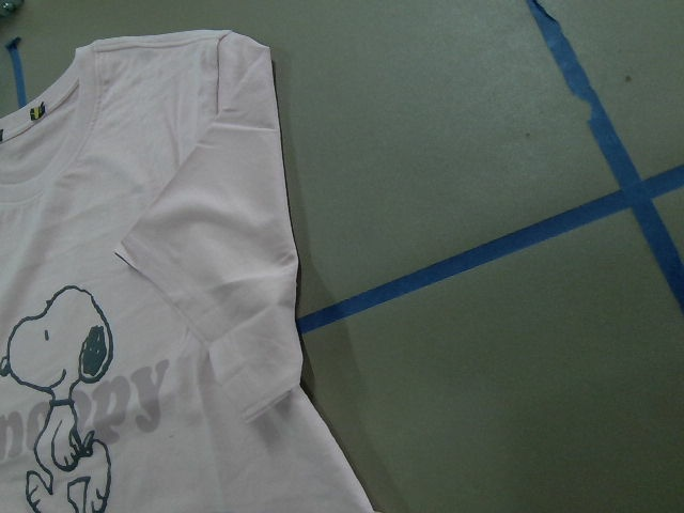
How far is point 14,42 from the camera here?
1.497ft

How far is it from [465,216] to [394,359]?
90mm

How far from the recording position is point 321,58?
12.96 inches

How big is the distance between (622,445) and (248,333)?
0.20 m

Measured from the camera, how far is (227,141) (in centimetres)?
34.2

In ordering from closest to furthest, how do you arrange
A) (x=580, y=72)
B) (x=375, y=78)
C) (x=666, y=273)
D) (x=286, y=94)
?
(x=666, y=273) → (x=580, y=72) → (x=375, y=78) → (x=286, y=94)

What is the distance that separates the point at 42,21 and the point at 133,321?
30.3 centimetres

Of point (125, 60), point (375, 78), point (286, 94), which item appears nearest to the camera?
point (375, 78)

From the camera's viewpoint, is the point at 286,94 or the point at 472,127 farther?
the point at 286,94

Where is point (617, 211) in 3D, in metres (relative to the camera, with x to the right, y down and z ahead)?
(0.137, -0.022, 0.248)

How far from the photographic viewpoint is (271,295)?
30.0cm

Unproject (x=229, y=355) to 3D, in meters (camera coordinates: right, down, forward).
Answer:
(-0.069, 0.061, 0.299)

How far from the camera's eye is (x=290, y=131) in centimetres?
32.9

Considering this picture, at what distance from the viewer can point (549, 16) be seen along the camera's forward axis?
0.28 m

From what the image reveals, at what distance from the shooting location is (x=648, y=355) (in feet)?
0.77

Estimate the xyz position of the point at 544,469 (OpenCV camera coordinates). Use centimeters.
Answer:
(9.9, 10.6, 24.3)

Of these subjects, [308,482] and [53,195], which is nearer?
[308,482]

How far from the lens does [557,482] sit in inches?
9.45

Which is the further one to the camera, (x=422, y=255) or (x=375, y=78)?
(x=375, y=78)

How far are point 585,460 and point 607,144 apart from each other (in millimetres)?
158

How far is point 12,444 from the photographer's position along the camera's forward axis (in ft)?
1.25

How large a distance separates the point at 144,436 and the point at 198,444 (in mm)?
45

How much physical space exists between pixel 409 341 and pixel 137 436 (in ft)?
0.66
